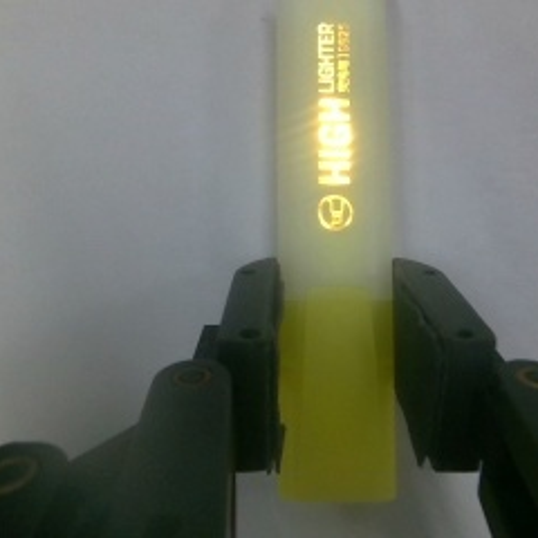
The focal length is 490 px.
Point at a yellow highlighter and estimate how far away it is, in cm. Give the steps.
Position in the image: (332, 99)
Edges: (279, 251), (389, 250)
Size in the image = √((389 − 279)² + (251 − 250)²) = 110 px
True size ≈ 2.1 cm
Depth = focal length × true size ÷ size in the image = 490 × 2.1 ÷ 110 = 9.4 cm
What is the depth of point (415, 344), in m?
0.080
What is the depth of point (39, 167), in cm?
12.0
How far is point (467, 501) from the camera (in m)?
0.094
